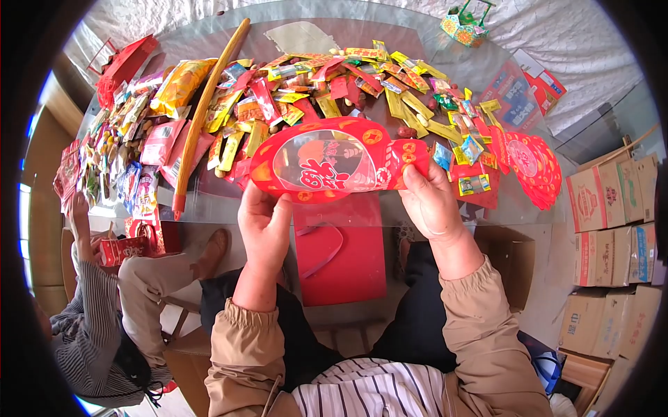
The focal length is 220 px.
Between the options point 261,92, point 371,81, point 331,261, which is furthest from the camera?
point 331,261

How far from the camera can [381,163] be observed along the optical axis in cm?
21.5

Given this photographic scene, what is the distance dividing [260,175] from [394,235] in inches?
28.27

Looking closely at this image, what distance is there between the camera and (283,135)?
17.0 centimetres

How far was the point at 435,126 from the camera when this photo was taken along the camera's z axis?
1.331ft

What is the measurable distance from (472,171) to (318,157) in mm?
357

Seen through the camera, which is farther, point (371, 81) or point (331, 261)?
point (331, 261)

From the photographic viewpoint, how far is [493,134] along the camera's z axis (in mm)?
429

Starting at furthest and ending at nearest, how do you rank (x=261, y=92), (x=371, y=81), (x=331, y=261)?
1. (x=331, y=261)
2. (x=371, y=81)
3. (x=261, y=92)

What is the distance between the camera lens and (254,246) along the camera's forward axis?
25.0 centimetres

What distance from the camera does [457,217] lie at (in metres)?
0.237

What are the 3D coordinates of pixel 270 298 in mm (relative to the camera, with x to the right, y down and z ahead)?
(-109, 123, 275)

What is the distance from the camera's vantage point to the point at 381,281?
57.2cm

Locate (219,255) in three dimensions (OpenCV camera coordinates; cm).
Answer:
(-51.0, 17.6, 74.5)

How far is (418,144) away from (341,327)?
2.605 feet

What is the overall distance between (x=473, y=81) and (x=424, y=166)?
1.151 metres

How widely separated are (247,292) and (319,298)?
0.331 meters

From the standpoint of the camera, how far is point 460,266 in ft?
0.833

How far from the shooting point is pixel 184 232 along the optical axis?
0.766 meters

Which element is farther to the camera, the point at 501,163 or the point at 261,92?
the point at 501,163

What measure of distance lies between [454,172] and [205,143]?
0.519 metres

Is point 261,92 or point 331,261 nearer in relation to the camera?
point 261,92

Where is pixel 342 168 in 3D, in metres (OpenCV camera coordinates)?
(-0.005, -0.064, 0.314)
